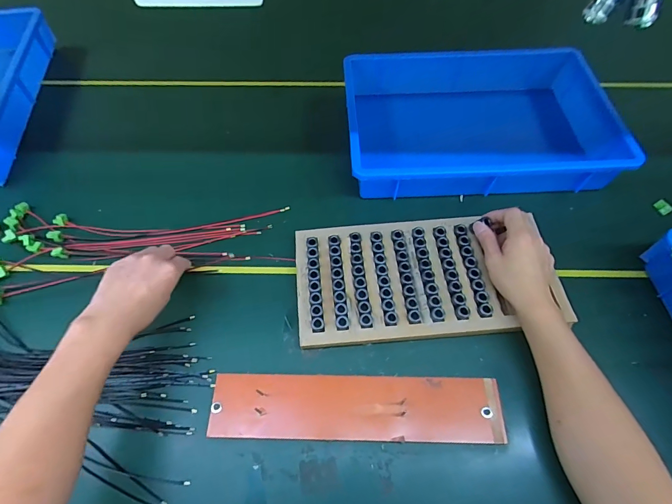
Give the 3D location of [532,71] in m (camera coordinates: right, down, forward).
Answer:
(0.344, -0.315, 0.641)

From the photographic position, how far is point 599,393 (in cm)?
38.7

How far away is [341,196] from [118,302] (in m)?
0.35

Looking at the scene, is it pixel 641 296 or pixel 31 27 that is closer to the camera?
pixel 641 296

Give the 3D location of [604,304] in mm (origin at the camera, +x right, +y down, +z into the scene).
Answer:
(395, 77, 539)

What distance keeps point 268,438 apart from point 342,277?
0.21 metres

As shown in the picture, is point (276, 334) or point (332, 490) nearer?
point (332, 490)

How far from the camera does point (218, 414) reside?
433 millimetres

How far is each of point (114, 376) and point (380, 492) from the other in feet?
1.14

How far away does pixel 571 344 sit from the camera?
411mm

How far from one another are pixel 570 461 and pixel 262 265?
0.43 meters

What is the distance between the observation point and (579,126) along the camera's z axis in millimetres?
604

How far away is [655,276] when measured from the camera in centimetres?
48.2

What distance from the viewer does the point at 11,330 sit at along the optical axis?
49.2 cm

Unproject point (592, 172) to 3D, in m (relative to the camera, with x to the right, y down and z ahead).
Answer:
(0.363, -0.113, 0.519)

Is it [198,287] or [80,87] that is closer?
[198,287]

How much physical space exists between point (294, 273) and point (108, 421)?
28.3 centimetres

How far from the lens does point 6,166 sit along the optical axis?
613mm

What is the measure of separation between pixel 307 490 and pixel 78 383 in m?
0.26

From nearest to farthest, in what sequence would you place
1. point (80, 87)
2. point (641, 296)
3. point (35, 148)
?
1. point (641, 296)
2. point (35, 148)
3. point (80, 87)

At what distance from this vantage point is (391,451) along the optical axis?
416 millimetres

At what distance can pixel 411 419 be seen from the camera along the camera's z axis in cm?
42.7

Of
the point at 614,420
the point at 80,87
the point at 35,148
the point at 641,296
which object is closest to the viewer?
the point at 614,420
